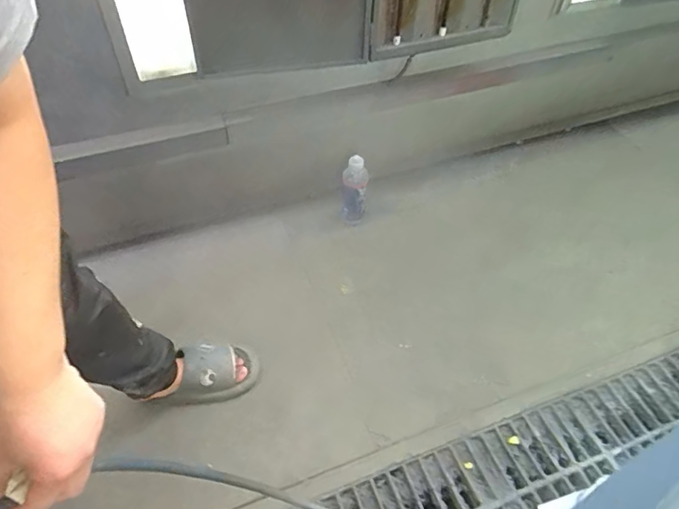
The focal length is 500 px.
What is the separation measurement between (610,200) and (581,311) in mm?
261

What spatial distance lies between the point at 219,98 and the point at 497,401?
83.3 cm

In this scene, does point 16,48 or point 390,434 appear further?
point 390,434

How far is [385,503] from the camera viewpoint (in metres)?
0.93

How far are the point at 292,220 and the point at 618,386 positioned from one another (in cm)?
79.3

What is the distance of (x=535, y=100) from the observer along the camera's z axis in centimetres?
107.5

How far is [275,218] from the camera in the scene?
124.7 centimetres

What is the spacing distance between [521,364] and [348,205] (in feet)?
1.75

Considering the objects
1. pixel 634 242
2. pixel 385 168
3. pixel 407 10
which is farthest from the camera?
pixel 385 168

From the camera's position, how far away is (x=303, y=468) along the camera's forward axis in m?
0.96

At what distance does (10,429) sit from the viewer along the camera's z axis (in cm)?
40.3

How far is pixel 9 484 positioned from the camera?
16.54 inches

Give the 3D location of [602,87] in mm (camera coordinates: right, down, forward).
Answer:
(550, -352, 1048)

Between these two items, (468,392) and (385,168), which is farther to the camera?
(385,168)

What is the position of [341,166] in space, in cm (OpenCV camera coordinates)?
(0.5, -22.1, 123.9)

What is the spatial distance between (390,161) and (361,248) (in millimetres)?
235

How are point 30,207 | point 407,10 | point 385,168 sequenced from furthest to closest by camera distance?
point 385,168 → point 407,10 → point 30,207

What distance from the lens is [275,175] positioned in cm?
124.7

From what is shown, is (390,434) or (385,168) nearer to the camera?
(390,434)

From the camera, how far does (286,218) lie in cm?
127.2

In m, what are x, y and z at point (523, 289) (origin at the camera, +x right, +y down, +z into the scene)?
(0.423, 0.079, 1.162)

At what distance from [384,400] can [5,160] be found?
2.803 ft

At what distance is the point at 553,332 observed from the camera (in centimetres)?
109.1
